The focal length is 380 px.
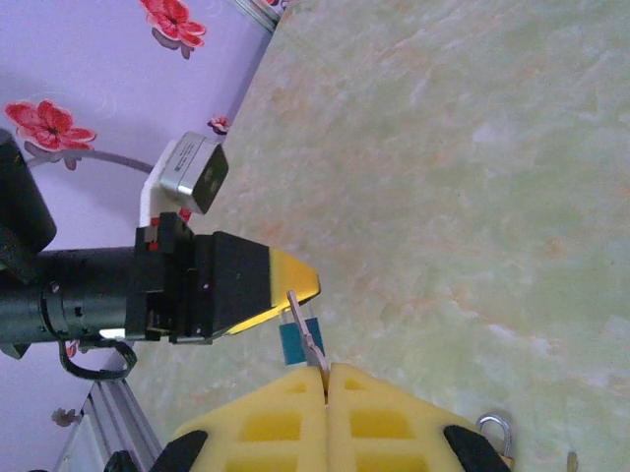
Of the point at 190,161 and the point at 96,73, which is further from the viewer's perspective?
the point at 96,73

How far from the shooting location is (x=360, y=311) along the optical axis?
31.3cm

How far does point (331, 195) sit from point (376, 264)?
10.7 centimetres

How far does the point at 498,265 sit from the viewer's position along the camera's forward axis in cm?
24.7

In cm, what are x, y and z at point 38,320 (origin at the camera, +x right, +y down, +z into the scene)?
(-15.5, 4.6, 21.0)

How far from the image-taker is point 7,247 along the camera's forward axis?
190 millimetres

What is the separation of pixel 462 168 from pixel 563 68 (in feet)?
0.309

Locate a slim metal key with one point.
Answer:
(306, 329)

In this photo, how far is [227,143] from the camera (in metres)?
0.646

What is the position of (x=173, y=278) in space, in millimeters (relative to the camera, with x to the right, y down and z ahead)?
(-78, 23, 208)

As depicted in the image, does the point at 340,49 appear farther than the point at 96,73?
No

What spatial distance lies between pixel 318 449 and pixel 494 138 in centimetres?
28.2

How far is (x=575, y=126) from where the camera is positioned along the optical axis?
0.802 ft

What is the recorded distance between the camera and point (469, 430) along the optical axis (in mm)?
61

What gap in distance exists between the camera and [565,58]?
0.267 metres

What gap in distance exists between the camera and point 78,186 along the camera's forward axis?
615 mm

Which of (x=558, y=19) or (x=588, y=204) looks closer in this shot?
(x=588, y=204)

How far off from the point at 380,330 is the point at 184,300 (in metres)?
0.149
